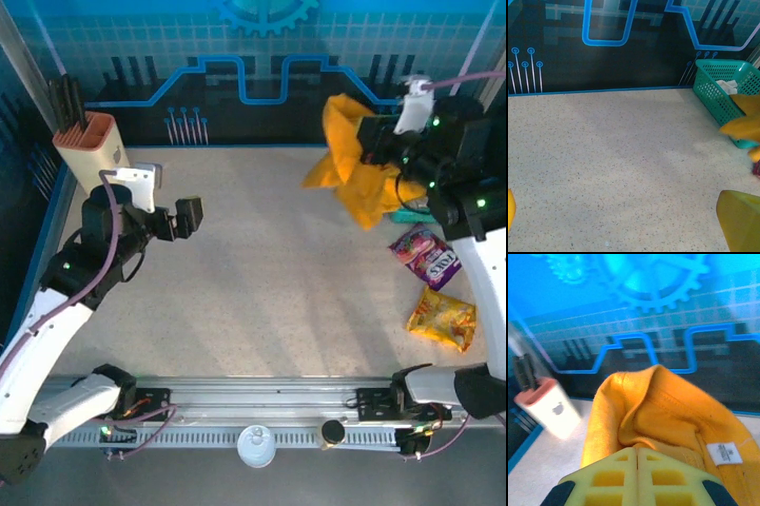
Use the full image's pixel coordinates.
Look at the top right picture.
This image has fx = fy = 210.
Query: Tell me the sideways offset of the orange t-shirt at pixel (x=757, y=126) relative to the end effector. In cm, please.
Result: right by 29.4 cm
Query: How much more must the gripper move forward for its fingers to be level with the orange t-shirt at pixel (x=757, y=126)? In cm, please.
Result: approx. 30.9 cm
